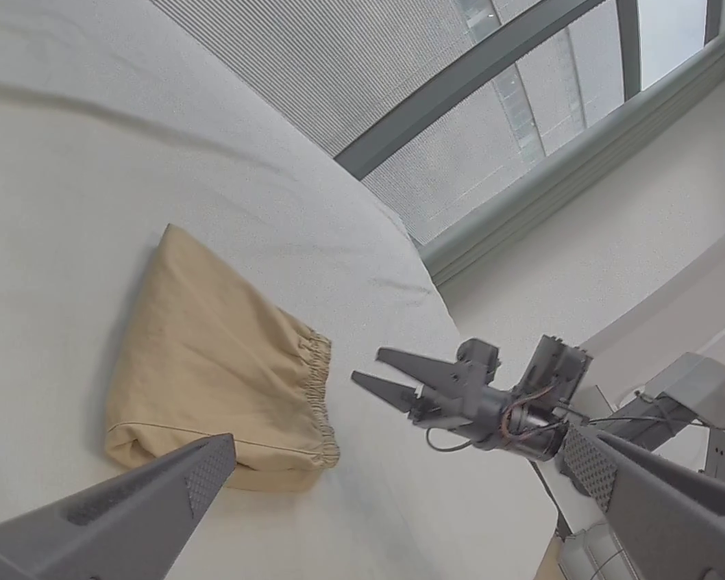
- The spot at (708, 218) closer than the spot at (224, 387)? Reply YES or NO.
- NO.
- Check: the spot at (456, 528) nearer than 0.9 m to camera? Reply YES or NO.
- YES.
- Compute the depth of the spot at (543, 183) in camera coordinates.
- Somewhere near 1.77 m.
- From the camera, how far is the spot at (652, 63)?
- 1.42 m, roughly.
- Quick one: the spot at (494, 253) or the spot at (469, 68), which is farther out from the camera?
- The spot at (494, 253) is deeper.
